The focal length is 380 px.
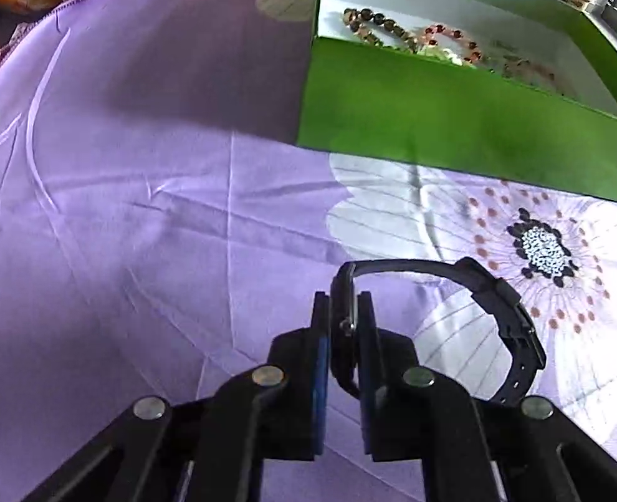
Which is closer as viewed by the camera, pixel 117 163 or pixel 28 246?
pixel 28 246

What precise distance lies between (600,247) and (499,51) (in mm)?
216

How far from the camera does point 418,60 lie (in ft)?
0.496

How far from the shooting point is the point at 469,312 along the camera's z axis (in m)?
0.176

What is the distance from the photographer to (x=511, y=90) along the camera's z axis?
0.158 meters

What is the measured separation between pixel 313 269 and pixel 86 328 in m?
0.108

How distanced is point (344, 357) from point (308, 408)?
0.119 feet

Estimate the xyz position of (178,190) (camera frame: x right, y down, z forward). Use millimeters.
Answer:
(-67, -29, 187)

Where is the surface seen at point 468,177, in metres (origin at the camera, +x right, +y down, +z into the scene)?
(0.099, -0.044, 0.218)

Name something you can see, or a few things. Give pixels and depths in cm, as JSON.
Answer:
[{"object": "black watch", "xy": [497, 308], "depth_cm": 11.3}]

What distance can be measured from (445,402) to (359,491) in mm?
91

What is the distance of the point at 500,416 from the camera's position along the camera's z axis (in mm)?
67

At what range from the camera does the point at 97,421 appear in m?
0.130

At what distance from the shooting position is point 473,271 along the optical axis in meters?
0.124

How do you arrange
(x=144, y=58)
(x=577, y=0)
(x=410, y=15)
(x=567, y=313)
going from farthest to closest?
(x=577, y=0), (x=410, y=15), (x=144, y=58), (x=567, y=313)

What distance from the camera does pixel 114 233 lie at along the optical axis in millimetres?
170

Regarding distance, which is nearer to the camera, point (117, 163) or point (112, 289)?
point (112, 289)

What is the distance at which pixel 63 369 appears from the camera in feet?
0.450
